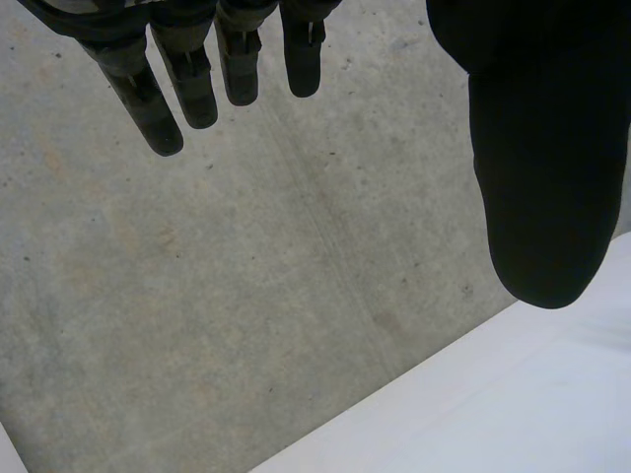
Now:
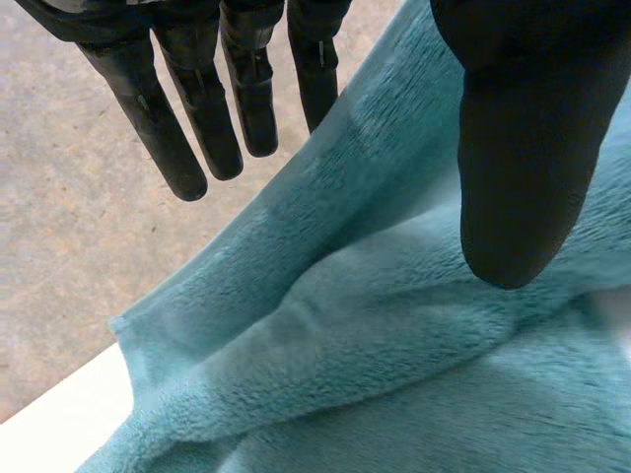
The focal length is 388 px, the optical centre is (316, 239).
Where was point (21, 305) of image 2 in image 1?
[167, 445]
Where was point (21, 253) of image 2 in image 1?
[174, 403]
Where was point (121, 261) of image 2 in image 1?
[243, 415]
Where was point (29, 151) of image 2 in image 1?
[194, 325]
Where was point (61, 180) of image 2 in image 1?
[211, 348]
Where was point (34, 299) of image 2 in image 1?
[176, 440]
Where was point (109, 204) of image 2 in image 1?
[242, 368]
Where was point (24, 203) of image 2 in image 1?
[183, 364]
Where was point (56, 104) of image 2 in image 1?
[218, 291]
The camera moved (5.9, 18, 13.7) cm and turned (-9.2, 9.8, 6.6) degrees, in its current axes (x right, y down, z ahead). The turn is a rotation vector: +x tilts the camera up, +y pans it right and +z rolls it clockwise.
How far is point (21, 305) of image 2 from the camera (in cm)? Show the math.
Same point in image 1: (167, 445)
Lens distortion: small
Without the rotation = (167, 445) rotated by (9.2, -9.8, -6.6) degrees = (122, 402)
Disparity in x = 122 - 21 = 101 px
Pixels from centre = 122 - 316 = -194 px
Depth = (focal length × move right - pixels from centre × move ahead) / disparity = (388 × 5.9 - (-194) × 13.7) / 101 = (2289.2 - (-2657.8)) / 101 = 4947 / 101 = 49.0 cm
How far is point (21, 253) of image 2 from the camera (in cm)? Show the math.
Same point in image 1: (174, 403)
Lens distortion: small
Without the rotation = (174, 403) rotated by (9.2, -9.8, -6.6) degrees = (121, 362)
Disparity in y = 362 - 253 = 109 px
Pixels from centre = 362 - 239 = 123 px
Depth = (focal length × move down - pixels from centre × move ahead) / disparity = (388 × 18 - 123 × 13.7) / 109 = (6984 - 1685.1) / 109 = 5298.9 / 109 = 48.6 cm
